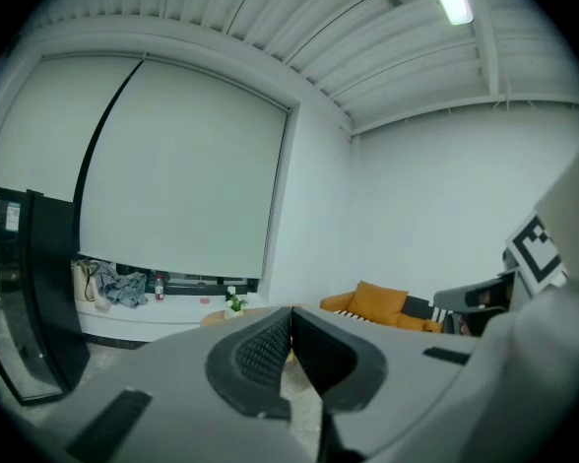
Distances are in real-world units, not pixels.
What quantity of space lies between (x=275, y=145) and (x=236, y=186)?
2.094 ft

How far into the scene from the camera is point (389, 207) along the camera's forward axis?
5.007 ft

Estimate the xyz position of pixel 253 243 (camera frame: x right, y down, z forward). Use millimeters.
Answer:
(-335, 115, 1357)

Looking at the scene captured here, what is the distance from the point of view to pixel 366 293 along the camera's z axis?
1390 millimetres

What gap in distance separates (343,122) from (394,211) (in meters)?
1.36

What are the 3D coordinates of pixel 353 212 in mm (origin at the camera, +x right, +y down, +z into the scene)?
(857, -256, 1874)

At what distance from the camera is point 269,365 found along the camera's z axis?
2.77 inches

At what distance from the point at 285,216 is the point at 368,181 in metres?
1.26

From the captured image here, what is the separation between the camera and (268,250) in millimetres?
1406

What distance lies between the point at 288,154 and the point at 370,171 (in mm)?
1146

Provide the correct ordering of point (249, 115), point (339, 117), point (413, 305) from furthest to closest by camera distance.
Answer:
point (339, 117), point (249, 115), point (413, 305)

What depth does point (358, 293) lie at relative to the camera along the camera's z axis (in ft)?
4.76

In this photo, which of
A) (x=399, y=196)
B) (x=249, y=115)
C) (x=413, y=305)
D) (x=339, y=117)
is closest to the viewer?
(x=413, y=305)

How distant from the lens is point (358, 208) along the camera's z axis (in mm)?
1836

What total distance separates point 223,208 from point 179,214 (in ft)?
1.18

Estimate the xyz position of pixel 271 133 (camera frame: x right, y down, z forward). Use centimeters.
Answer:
(-19.3, -105.0, 141.2)

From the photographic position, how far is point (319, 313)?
0.308 ft

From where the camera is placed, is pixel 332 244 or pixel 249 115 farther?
pixel 332 244

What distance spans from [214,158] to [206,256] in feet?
2.80

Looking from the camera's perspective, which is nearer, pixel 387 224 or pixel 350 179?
pixel 387 224

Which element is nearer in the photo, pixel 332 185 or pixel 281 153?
pixel 281 153

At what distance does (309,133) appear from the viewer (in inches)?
58.28

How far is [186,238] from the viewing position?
3.460 feet
